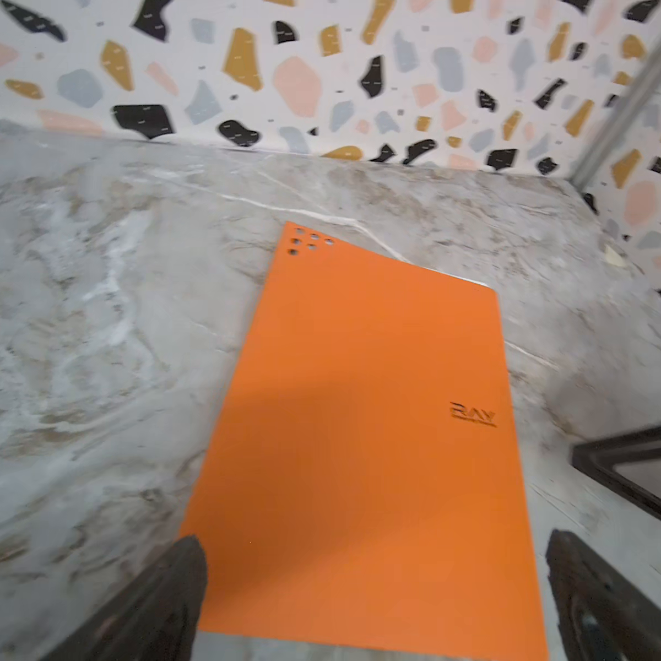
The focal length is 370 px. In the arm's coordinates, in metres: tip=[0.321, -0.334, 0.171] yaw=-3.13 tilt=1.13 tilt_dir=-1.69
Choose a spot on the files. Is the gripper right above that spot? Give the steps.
Files: at (453, 285)
Spot straight below the gripper: (300, 607)
Offset right in the image ~ 0.131 m
Offset up in the image ~ 0.269 m
Image right, in the arm's axes = (cos(yaw), sin(yaw)) = (cos(-3.13), sin(-3.13)) = (-1.000, -0.012)
Image up, in the arm's axes = (-sin(yaw), cos(yaw)) = (0.012, -1.000)
Move = offset right * image right + offset up * image up = 0.131 * (-1.000, -0.012) + 0.269 * (0.012, -1.000) = (-0.128, -0.271) m
Target = tip + move = (0.321, -0.334) + (-0.128, -0.271) = (0.193, -0.605) m
Distance to move = sqrt((-0.128)**2 + (-0.271)**2) = 0.300 m
Lined up (within 0.02 m)? 0.300 >= 0.02, so no
